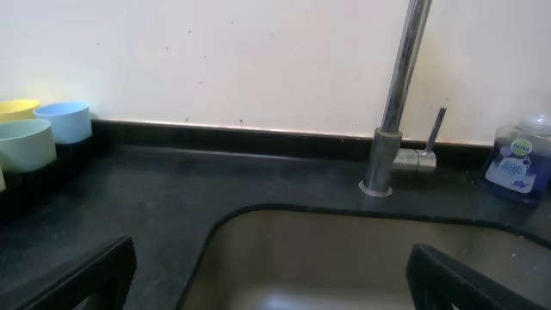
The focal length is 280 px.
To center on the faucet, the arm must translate right.
